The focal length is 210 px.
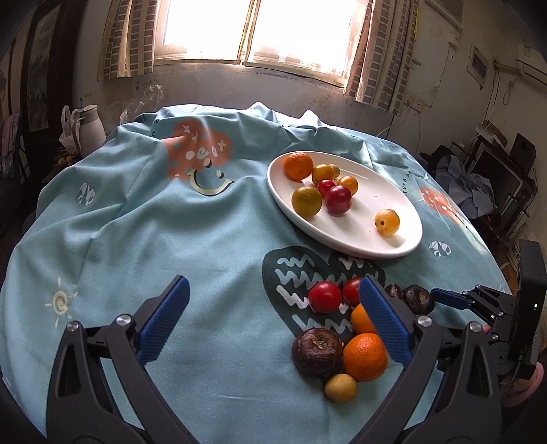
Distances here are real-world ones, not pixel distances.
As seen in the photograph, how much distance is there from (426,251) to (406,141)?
117.0 centimetres

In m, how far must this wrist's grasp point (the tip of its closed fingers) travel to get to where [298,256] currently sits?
0.097

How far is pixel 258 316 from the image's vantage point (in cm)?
17.0

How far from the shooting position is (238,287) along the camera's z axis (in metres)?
0.182

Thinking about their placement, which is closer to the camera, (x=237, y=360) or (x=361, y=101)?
(x=237, y=360)

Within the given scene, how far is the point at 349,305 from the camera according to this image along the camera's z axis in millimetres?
191

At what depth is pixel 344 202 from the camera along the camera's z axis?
274mm

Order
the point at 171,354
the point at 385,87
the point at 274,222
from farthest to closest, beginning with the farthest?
the point at 385,87
the point at 274,222
the point at 171,354

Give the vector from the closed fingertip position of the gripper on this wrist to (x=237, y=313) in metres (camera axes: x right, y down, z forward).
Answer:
(-0.031, 0.049, 0.037)

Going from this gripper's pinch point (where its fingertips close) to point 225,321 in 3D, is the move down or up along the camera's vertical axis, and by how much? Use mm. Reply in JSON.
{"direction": "down", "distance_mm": 54}

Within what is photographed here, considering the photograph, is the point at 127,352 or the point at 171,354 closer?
the point at 127,352

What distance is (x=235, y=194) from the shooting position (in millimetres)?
274

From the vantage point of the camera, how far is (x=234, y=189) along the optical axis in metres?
0.277

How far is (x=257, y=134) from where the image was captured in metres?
0.384

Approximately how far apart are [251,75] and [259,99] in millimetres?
142

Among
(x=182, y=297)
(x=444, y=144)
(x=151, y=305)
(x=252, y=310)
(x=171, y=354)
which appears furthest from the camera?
(x=444, y=144)

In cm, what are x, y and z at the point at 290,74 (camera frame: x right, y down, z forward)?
(8.4, -71.8, 88.7)

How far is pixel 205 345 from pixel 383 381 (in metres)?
0.166

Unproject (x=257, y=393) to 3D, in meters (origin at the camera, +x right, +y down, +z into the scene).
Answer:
(-0.012, 0.135, 0.117)

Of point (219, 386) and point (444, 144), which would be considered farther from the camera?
point (444, 144)

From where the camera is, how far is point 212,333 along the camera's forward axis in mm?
148

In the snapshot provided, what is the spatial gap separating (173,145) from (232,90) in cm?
84.1

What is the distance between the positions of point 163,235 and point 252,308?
0.120 metres

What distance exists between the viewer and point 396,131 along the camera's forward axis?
106.5cm

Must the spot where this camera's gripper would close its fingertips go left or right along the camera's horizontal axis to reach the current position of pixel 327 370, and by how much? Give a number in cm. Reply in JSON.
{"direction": "right", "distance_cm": 4.1}

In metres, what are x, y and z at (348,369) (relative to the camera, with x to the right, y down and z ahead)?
(0.059, 0.122, 0.126)

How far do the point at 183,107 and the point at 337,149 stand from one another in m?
0.475
